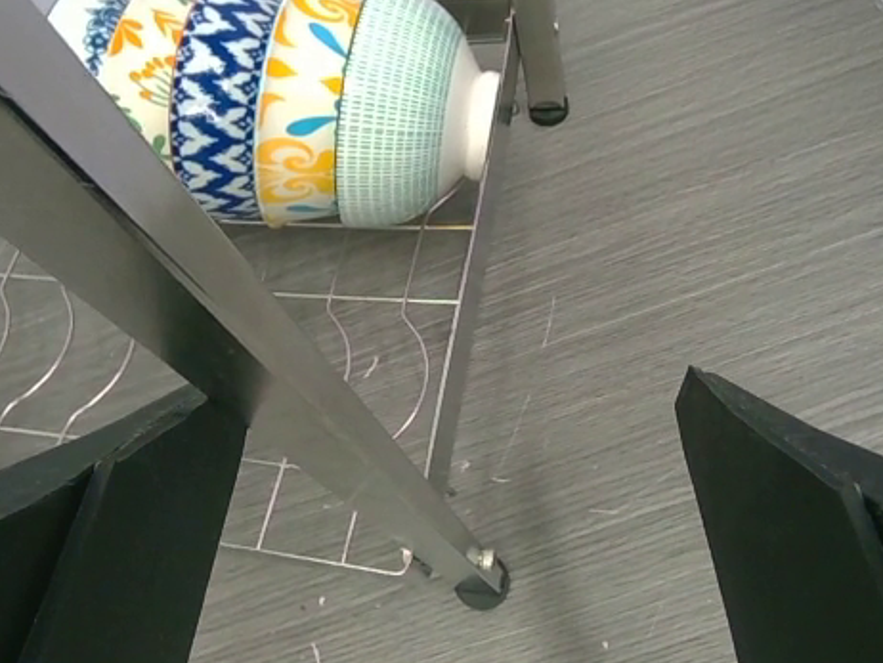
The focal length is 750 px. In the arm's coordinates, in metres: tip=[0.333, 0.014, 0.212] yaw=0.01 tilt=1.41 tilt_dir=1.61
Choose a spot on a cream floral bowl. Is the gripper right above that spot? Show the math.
Cream floral bowl: pixel (314, 31)
Going straight down, the gripper lands at: (566, 576)
Offset right in the picture: about -0.073 m
Offset up in the picture: about 0.185 m
Picture right, in the arm's axes = (cos(yaw), sin(yaw)) = (cos(0.01), sin(0.01)) = (1.000, 0.010)
Picture up, in the arm's axes = (-sin(yaw), cos(yaw)) = (-0.010, 1.000)
Move = offset right * picture right + offset up * picture up = -0.073 * (1.000, 0.010) + 0.185 * (-0.010, 1.000) = (-0.075, 0.184) m
Goal = tip + move = (0.333, 0.014) + (-0.075, 0.184) = (0.258, 0.198) m
Length of the move = sqrt((-0.075)^2 + 0.184^2) = 0.199 m
Lined up (within 0.02 m)? 0.199 >= 0.02, so no
